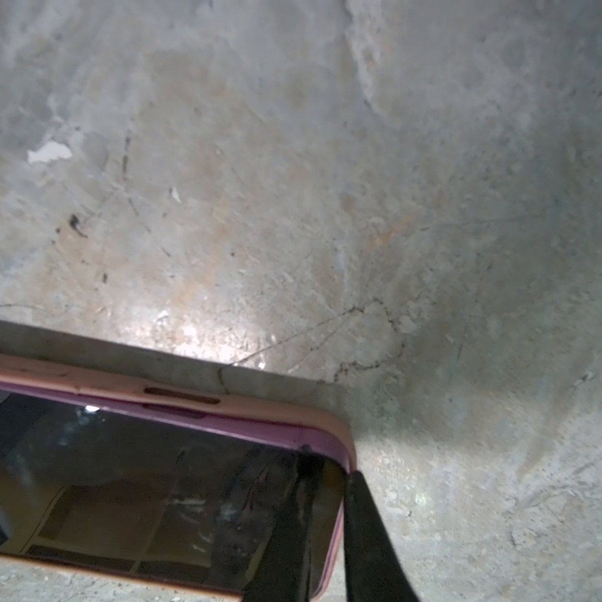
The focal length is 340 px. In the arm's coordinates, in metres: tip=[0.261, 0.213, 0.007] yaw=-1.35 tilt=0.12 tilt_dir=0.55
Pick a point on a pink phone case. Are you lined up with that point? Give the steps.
Pink phone case: pixel (39, 365)
Spot straight below the gripper: (323, 446)
Offset right in the picture: about -0.081 m
Offset up in the picture: about 0.029 m
Picture right, in the arm's axes = (cos(yaw), sin(yaw)) = (cos(-1.35), sin(-1.35)) = (0.219, -0.976)
Picture up, in the arm's axes = (-sin(yaw), cos(yaw)) = (0.976, 0.219)
Move = offset right * picture right + offset up * picture up = -0.081 * (0.219, -0.976) + 0.029 * (0.976, 0.219) = (0.011, 0.085) m
Goal = tip + move = (0.261, 0.213) + (0.011, 0.085) = (0.272, 0.298) m
Length of the move = sqrt(0.011^2 + 0.085^2) = 0.086 m
Lined up (within 0.02 m)? 0.086 >= 0.02, so no
